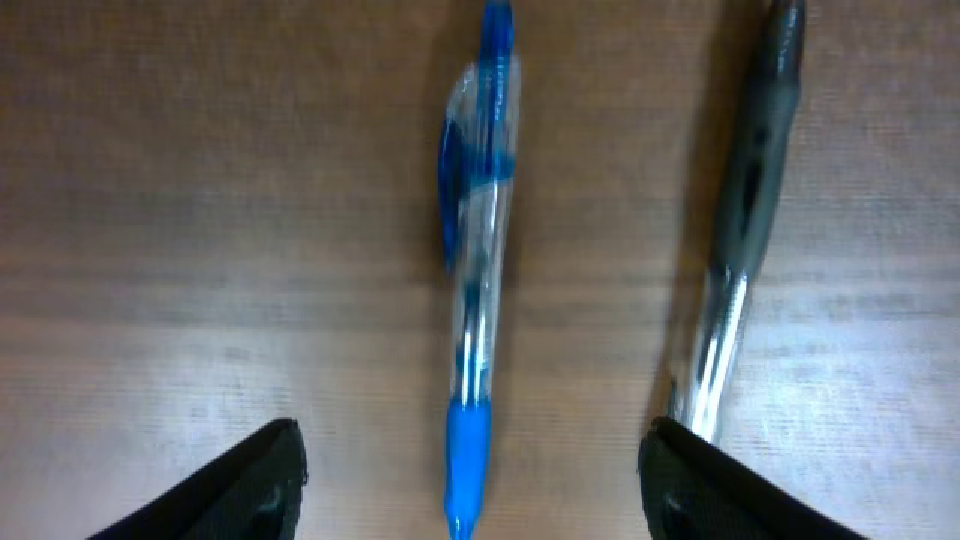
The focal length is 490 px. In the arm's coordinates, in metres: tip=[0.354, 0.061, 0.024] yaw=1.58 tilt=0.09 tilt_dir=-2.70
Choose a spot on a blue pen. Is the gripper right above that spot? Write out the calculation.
Blue pen: pixel (477, 141)
Where the gripper would land: (481, 372)
Gap right in the picture ≈ -0.002 m
Gap up in the picture ≈ 0.054 m
Picture right, in the arm's axes = (cos(yaw), sin(yaw)) = (cos(1.58), sin(1.58)) = (-0.009, 1.000)
Picture up, in the arm's axes = (-sin(yaw), cos(yaw)) = (-1.000, -0.009)
Move = gap right × picture right + gap up × picture up = -0.002 × (-0.009, 1.000) + 0.054 × (-1.000, -0.009) = (-0.054, -0.002) m
Target = tip + move = (0.354, 0.061) + (-0.054, -0.002) = (0.300, 0.059) m
Length of the move = √((-0.054)² + (-0.002)²) = 0.054 m
Lined up (within 0.02 m)? 0.054 ≥ 0.02, so no
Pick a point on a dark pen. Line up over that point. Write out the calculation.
Dark pen: pixel (771, 84)
Where the gripper would land: (481, 372)
Gap right in the picture ≈ 0.055 m
Gap up in the picture ≈ 0.066 m
Picture right, in the arm's axes = (cos(yaw), sin(yaw)) = (cos(1.58), sin(1.58)) = (-0.009, 1.000)
Picture up, in the arm's axes = (-sin(yaw), cos(yaw)) = (-1.000, -0.009)
Move = gap right × picture right + gap up × picture up = 0.055 × (-0.009, 1.000) + 0.066 × (-1.000, -0.009) = (-0.066, 0.054) m
Target = tip + move = (0.354, 0.061) + (-0.066, 0.054) = (0.288, 0.115) m
Length of the move = √((-0.066)² + 0.054²) = 0.085 m
Lined up before moving (within 0.02 m)? 0.085 ≥ 0.02, so no
